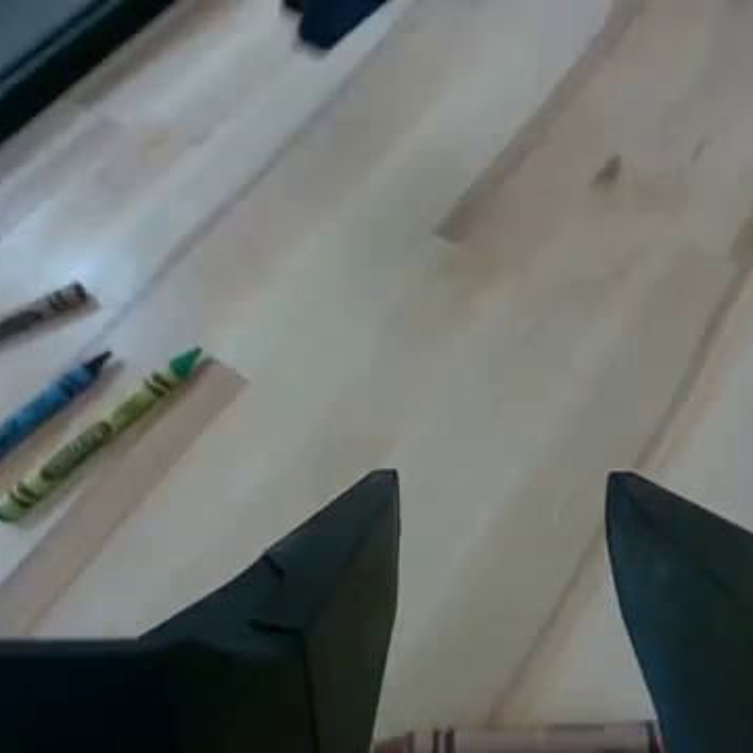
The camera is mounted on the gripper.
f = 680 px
the green-tipped yellow-green crayon at 34,488 depth along approach from the fingertips (centimetres) ... 12.0
the green-tipped yellow-green crayon at 34,488 offset from gripper (L/R) (centimetres; positive means left) ... +15.9
